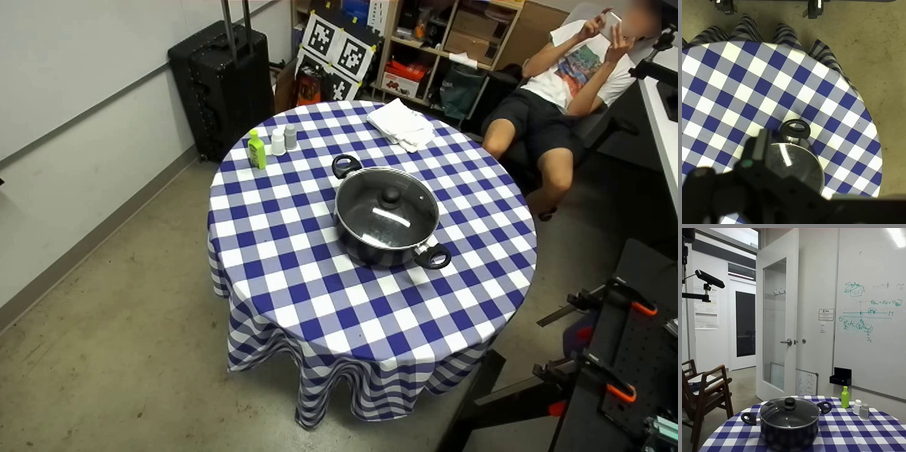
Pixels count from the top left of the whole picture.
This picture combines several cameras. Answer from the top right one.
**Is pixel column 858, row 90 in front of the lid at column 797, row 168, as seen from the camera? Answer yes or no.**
no

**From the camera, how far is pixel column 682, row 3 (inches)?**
51.0 in

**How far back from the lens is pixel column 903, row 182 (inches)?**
71.7 in

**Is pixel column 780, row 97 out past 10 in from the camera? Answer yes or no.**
yes

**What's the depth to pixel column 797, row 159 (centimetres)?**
77.1 cm

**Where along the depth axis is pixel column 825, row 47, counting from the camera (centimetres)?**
102.8 cm

